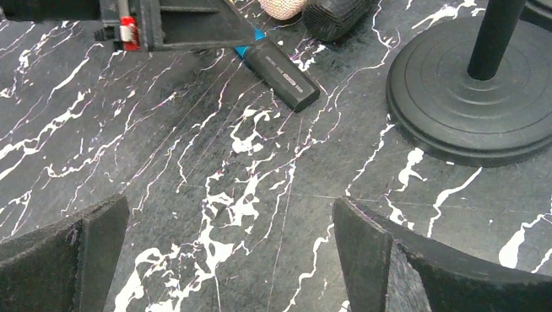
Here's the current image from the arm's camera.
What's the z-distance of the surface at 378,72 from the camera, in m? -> ~0.284m
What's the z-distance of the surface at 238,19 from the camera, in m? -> ~0.247m
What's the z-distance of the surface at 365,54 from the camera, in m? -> ~0.295m
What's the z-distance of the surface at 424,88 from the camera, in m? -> ~0.247m
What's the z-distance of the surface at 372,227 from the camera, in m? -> ~0.107m
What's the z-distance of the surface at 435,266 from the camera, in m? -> ~0.077m
